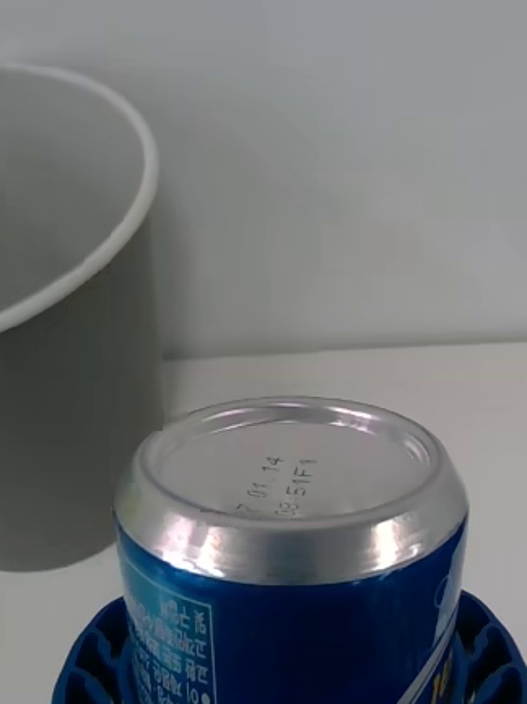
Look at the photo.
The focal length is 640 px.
Need the closer of point (339, 147) and point (179, 299) to the camera. Comparing how far point (339, 147) and point (179, 299) are from the camera, the nearer is point (339, 147).
Checking: how far is point (256, 260) from my camera right now? Point (256, 260) has a depth from the camera of 0.446 metres.
Is point (103, 381) less than 0.15 metres away from where the picture was taken? no
I need to know if point (60, 25) is closer than 0.1 metres to the camera. no
please estimate depth for point (140, 64) The z-distance from the camera to point (140, 64) is 0.341 metres.
How far does point (173, 114) lie from the point of view of this shot? Seen from the camera, point (173, 114) lies at a depth of 0.362 metres.
